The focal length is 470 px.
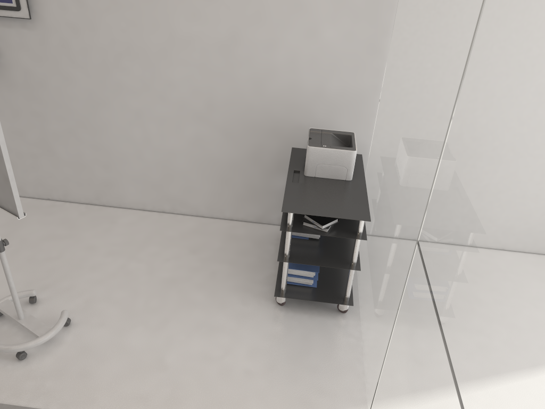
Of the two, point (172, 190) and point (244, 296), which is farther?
point (172, 190)

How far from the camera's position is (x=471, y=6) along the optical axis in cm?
168

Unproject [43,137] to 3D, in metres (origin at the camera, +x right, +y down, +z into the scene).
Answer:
(-2.02, -0.59, 4.16)

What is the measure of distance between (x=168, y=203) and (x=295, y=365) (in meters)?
2.03

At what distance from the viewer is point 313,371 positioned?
3.00 m

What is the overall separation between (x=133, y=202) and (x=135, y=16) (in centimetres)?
166

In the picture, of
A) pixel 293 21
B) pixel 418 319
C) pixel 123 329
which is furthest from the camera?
pixel 293 21

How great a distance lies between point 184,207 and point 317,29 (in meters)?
1.98

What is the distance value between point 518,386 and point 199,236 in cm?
332

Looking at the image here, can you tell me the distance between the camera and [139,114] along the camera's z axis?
13.0 feet

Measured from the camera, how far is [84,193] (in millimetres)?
4426

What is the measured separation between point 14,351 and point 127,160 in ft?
6.10

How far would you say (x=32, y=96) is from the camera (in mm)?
3967

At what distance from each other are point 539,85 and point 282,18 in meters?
2.62

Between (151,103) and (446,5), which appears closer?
(446,5)

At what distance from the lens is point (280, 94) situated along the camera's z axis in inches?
147

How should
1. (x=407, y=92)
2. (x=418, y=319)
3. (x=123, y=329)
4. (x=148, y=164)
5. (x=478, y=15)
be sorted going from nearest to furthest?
(x=478, y=15), (x=418, y=319), (x=407, y=92), (x=123, y=329), (x=148, y=164)

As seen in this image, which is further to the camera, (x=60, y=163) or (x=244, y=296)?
(x=60, y=163)

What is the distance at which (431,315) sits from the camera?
175cm

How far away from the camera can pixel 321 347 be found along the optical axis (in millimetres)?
3177

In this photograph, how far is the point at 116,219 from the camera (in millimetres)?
4296

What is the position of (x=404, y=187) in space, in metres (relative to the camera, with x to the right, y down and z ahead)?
(0.68, -0.09, 2.44)

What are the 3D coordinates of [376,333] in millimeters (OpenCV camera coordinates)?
(612, 760, 2791)
